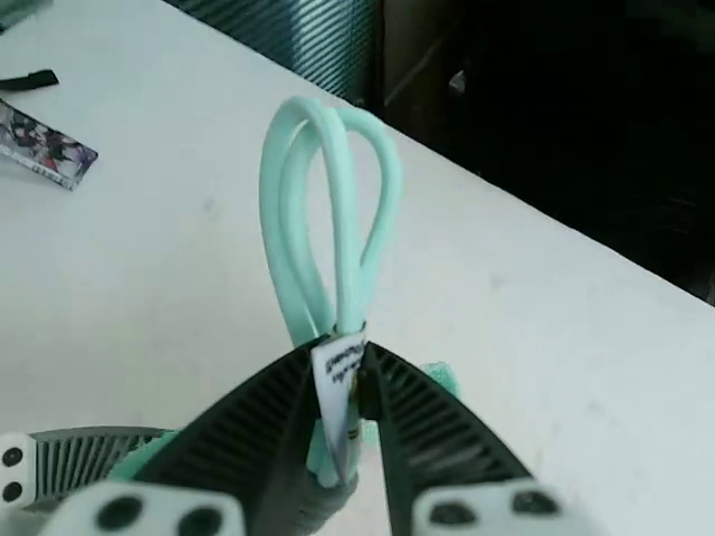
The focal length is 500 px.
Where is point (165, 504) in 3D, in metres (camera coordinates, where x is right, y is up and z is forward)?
(-0.029, -0.034, 0.073)

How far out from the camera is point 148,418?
0.379 m

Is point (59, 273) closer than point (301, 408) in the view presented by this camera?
No

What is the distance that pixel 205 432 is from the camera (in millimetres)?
94

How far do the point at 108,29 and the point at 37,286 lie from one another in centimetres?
36.0

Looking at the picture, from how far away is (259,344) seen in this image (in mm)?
421

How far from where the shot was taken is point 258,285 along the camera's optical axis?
452 mm

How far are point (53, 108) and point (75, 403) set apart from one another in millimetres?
335

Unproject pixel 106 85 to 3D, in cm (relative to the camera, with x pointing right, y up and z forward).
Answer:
(-29.3, 20.5, 56.6)

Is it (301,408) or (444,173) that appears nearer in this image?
(301,408)

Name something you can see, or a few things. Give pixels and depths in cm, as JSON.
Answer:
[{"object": "small white tag", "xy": [334, 366], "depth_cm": 12.5}]

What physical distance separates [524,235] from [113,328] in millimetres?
389

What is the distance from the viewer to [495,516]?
7.3 centimetres

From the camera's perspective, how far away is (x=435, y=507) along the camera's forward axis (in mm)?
76

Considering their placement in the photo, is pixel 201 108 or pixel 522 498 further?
pixel 201 108

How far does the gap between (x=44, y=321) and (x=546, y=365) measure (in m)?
0.422

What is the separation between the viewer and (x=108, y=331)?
0.414 meters

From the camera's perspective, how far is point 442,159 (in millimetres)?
557
